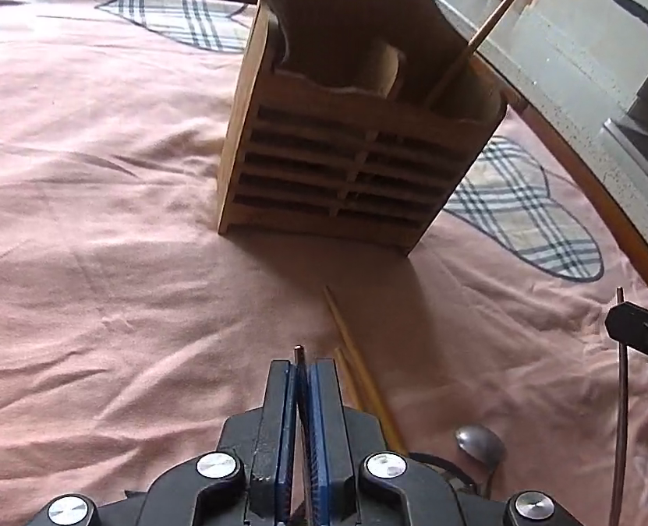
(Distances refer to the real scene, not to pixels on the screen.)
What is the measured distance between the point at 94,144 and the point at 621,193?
0.569 metres

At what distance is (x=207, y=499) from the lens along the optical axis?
0.072 m

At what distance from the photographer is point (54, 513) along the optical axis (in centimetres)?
6.0

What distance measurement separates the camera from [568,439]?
0.925 feet

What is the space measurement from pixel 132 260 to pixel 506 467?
251 mm

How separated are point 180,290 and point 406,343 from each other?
0.456ft

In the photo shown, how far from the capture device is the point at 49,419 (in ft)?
0.602

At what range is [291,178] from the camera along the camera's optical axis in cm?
27.8

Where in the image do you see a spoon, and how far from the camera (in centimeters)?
[480, 442], 25.8 centimeters

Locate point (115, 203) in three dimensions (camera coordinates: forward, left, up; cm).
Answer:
(28.2, 13.1, 3.7)

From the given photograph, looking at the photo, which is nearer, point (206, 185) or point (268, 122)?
point (268, 122)

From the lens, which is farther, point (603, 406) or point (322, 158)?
point (603, 406)

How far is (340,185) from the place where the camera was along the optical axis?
0.287m

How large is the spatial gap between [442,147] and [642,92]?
2.487ft

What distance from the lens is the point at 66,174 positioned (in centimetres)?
27.9

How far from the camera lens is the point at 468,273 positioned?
1.175ft

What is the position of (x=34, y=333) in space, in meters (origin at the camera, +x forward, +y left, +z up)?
(0.207, 0.143, -0.036)

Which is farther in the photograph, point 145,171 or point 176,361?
point 145,171

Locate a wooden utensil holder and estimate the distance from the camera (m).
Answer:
(344, 146), 0.265 m
